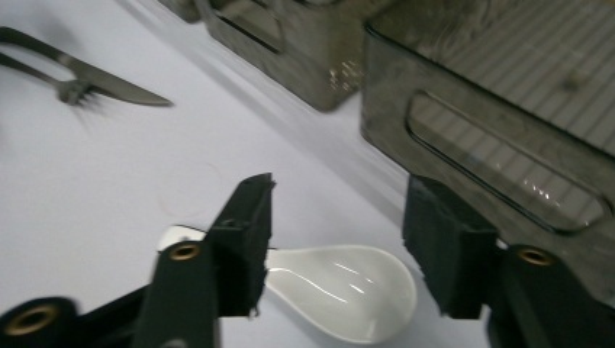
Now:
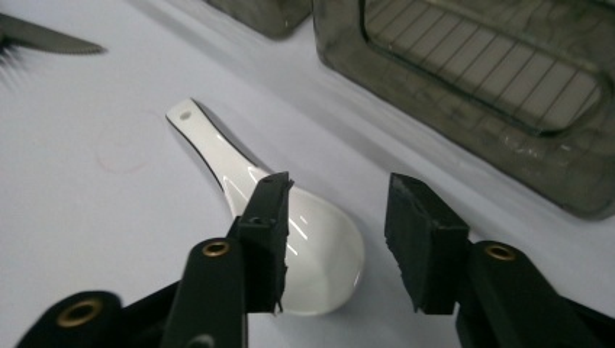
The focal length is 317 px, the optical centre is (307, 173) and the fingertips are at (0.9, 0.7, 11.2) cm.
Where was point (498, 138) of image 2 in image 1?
[515, 224]
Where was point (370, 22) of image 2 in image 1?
[417, 113]
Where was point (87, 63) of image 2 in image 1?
[157, 114]
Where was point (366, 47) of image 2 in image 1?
[404, 131]
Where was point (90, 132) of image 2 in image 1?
[155, 177]
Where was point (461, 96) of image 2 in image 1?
[481, 184]
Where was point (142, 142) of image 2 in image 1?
[202, 192]
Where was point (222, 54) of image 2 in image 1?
[275, 119]
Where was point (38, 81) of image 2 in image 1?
[112, 126]
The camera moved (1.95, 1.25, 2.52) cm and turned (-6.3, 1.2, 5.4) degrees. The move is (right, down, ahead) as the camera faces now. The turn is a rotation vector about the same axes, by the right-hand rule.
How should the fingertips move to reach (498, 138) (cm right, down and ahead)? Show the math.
Match in image 1: (515, 224)
Lens distortion: small
Corrected for the turn = (515, 224) rotated by (6.3, -1.2, -5.4) degrees = (506, 169)
Shift in y = 169 − 138 = 31 px
Pixels from centre = 169 − 173 = -4 px
Depth = (focal length × move down − pixels from centre × move ahead) / shift = (317 × 1.25 − (-4) × 2.52) / 31 = (396.25 − (-10.08)) / 31 = 406.33 / 31 = 13.1 cm
Right of the camera = (x − centre x) × depth / focal length = (498 − 307) × 13.1 / 317 = 7.9 cm
Down from the camera = (y − centre y) × depth / focal length = (138 − 173) × 13.1 / 317 = -1.4 cm
Offset = (right, down, depth) − fingertips = (7.9, -1.4, 13.1) − (0.9, 0.7, 11.2) = (7.0, -2.1, 1.9) cm
Between the fingers? no
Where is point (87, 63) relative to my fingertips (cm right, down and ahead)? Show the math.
Match in image 1: (157, 114)
Lens distortion: small
Corrected for the turn = (157, 114) rotated by (6.3, -1.2, -5.4) degrees = (138, 92)
Shift in x = 138 − 87 = 51 px
Pixels from centre = 138 − 307 = -169 px
Depth = (focal length × move right − pixels from centre × move ahead) / shift = (317 × 1.95 − (-169) × 2.52) / 51 = (618.15 − (-425.88)) / 51 = 1044.03 / 51 = 20.5 cm
Right of the camera ≈ -14.4 cm
Down from the camera ≈ -7.2 cm
Offset = (right, down, depth) − fingertips = (-14.4, -7.2, 20.5) − (0.9, 0.7, 11.2) = (-15.3, -7.9, 9.3) cm
Between the fingers? no
